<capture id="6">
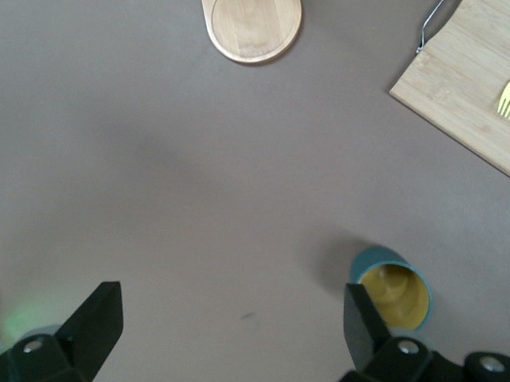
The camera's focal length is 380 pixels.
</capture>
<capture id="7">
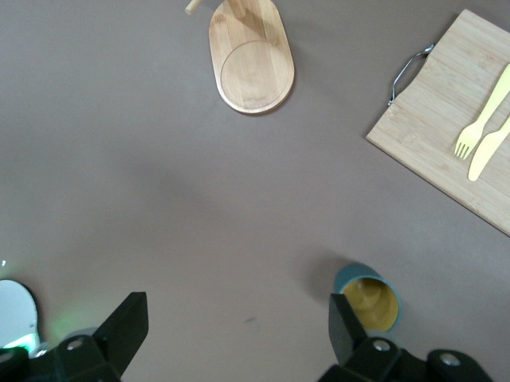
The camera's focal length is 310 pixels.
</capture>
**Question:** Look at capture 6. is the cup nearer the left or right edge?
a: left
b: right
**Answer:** b

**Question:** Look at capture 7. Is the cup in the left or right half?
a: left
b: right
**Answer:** b

